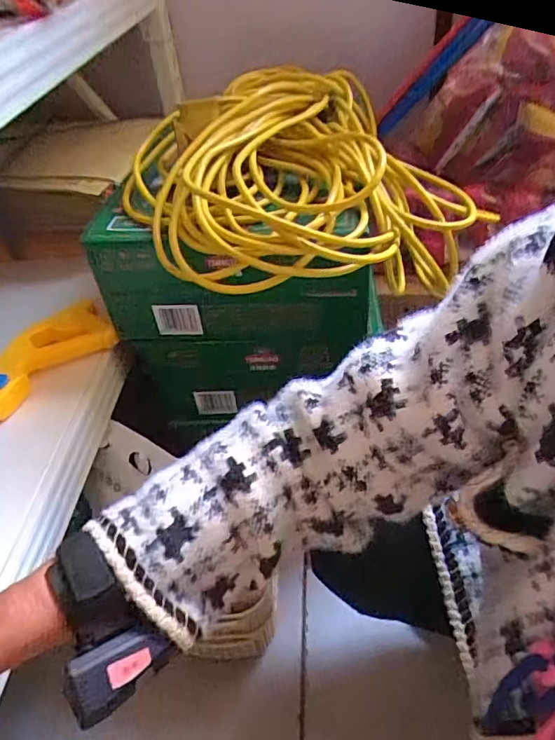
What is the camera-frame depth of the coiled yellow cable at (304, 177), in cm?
53.0
